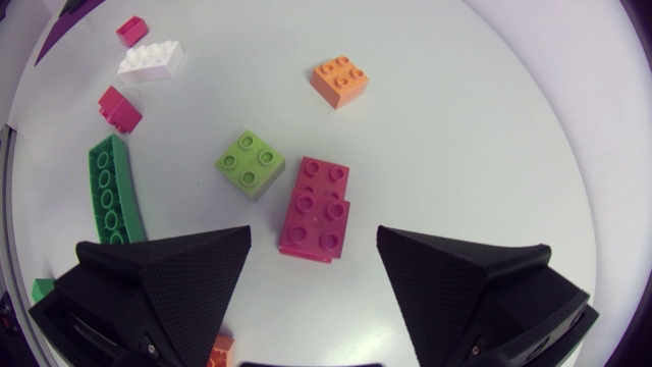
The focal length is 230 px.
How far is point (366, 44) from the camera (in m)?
0.203
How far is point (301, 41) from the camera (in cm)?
19.3
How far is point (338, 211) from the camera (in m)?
0.118
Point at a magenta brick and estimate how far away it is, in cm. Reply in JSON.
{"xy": [127, 115], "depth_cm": 13.4}
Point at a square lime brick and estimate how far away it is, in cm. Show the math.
Pixel: (250, 163)
Edge pixels: (234, 183), (268, 145)
Apparent span = √((268 - 234)² + (183 - 145)²) = 51 px
Real span ≈ 3.0 cm
Depth = focal length × real span / apparent span = 230 × 3.0 / 51 = 13.5 cm
